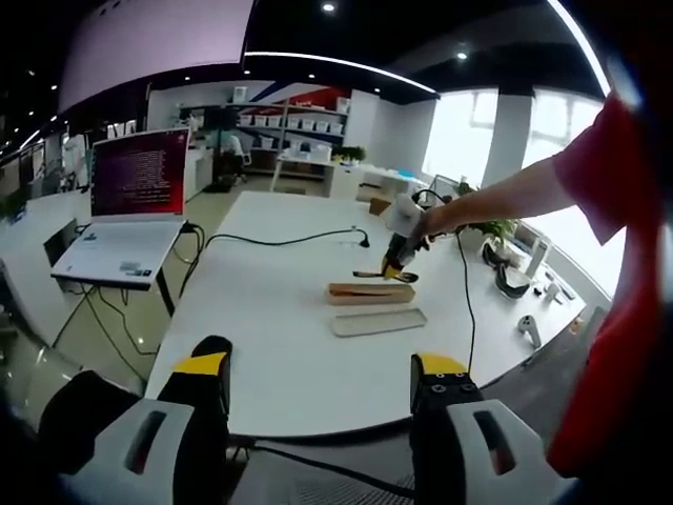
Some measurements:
Depth-wise, which is further back, the point at x=385, y=384 or the point at x=304, y=157? Return JSON.
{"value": "point at x=304, y=157"}

The point at x=386, y=202 and the table near x=263, y=316: distance (millimeters)? Return JSON.
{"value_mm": 918}

Find the distance between the table near x=263, y=316 and the camera. Measure in millimeters. Return JSON.
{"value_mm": 441}

Now determine: the point at x=410, y=268 or the point at x=183, y=123, which is farther from the camera? Return JSON.
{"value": "point at x=183, y=123"}

Could you check which is nearer to the camera, the point at x=177, y=181 or the point at x=386, y=202? Return JSON.
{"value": "point at x=177, y=181"}

